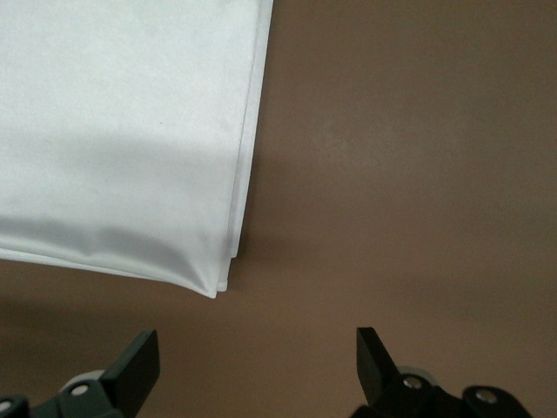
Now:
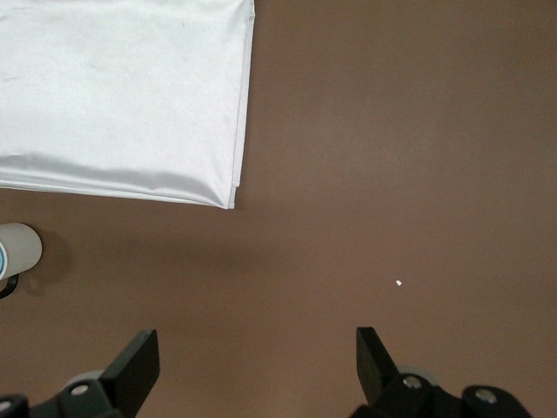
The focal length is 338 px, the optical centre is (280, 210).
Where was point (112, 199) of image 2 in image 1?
[22, 263]
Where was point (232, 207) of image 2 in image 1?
[224, 289]
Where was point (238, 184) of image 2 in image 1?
[234, 255]
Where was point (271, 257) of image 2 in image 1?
[283, 366]
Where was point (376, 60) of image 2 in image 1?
[486, 55]
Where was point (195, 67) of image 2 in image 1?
[167, 46]
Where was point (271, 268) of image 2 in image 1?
[280, 383]
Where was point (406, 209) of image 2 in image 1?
[505, 304]
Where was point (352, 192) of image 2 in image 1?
[420, 274]
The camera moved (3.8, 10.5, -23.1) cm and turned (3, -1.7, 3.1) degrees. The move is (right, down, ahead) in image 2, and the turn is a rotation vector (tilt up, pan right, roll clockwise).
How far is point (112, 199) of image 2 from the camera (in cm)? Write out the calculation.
Same point in image 1: (22, 263)
Lens distortion: small
Without the rotation = (22, 263) rotated by (-3, 1.7, -3.1) degrees = (39, 293)
Shift in y = 293 - 199 = 94 px
Pixels from centre = 293 - 210 = 83 px
Depth = (focal length * move down - pixels from centre * move ahead) / shift = (338 * 10.5 - 83 * (-23.1)) / 94 = (3549 - (-1917.3)) / 94 = 5466.3 / 94 = 58.2 cm
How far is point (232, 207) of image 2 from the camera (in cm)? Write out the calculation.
Same point in image 1: (224, 289)
Lens distortion: small
Without the rotation = (224, 289) rotated by (-3, 1.7, -3.1) degrees = (238, 310)
Shift in y = 310 - 207 = 103 px
Pixels from centre = 310 - 210 = 100 px
Depth = (focal length * move down - pixels from centre * move ahead) / shift = (338 * 10.5 - 100 * (-23.1)) / 103 = (3549 - (-2310)) / 103 = 5859 / 103 = 56.9 cm
